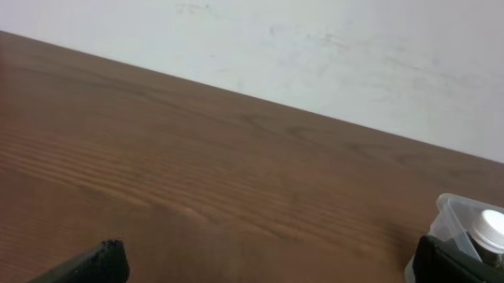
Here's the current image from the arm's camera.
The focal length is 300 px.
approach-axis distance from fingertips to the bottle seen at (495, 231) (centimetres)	11.5
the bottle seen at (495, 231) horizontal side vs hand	right
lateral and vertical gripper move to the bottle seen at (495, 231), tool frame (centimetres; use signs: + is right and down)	(18.5, 9.4)
